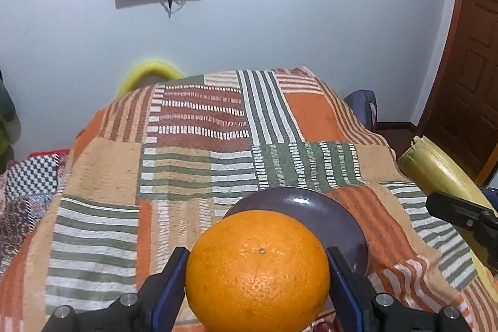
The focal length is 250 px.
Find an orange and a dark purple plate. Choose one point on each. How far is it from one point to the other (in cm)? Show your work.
Orange: at (258, 277), depth ≈ 8.1 cm
Dark purple plate: at (331, 223), depth ≈ 32.4 cm
Offset across the image ≈ 10.2 cm
Depth offset = 32.4 - 8.1 = 24.3 cm
Total distance = sqrt(offset across the image^2 + depth offset^2) = sqrt(10.2^2 + 24.3^2) = 26.4 cm
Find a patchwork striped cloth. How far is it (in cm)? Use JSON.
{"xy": [162, 162], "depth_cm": 37.9}
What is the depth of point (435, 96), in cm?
157.4
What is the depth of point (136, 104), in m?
0.418
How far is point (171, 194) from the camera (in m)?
0.360
